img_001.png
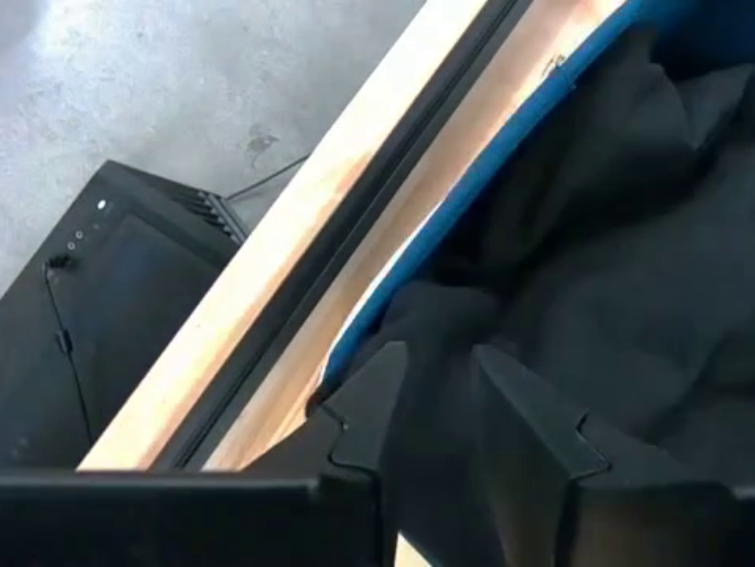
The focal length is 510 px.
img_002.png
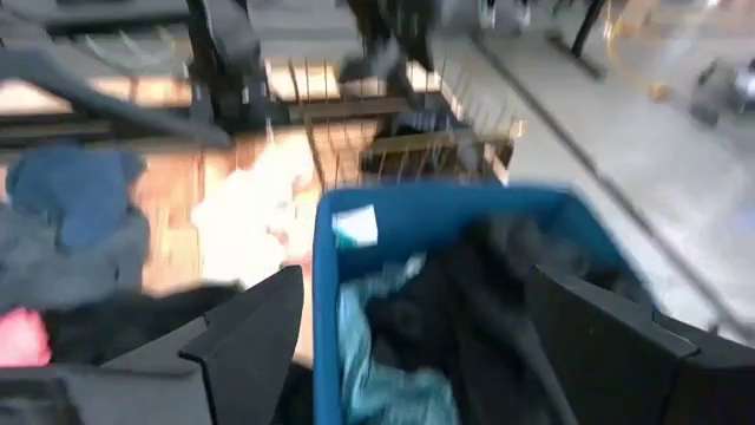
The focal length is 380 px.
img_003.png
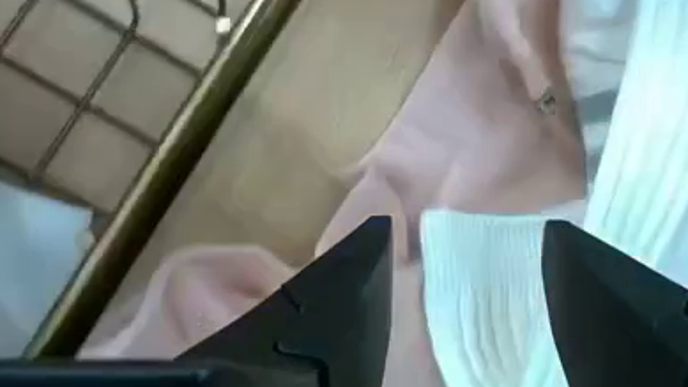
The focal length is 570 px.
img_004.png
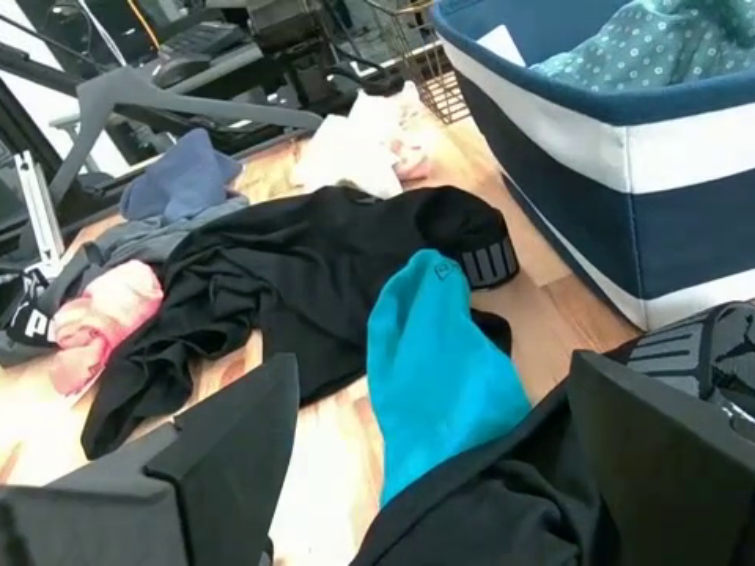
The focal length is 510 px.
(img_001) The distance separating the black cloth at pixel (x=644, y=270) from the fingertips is 9 centimeters.
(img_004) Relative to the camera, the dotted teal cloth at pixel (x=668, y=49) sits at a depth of 25 centimeters.
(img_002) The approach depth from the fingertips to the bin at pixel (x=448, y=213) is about 29 centimeters.
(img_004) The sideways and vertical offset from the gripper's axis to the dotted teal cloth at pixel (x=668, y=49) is 12 centimeters right and 8 centimeters up.
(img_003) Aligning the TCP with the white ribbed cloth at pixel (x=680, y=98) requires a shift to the right.
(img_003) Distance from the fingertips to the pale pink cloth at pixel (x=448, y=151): 9 centimeters.
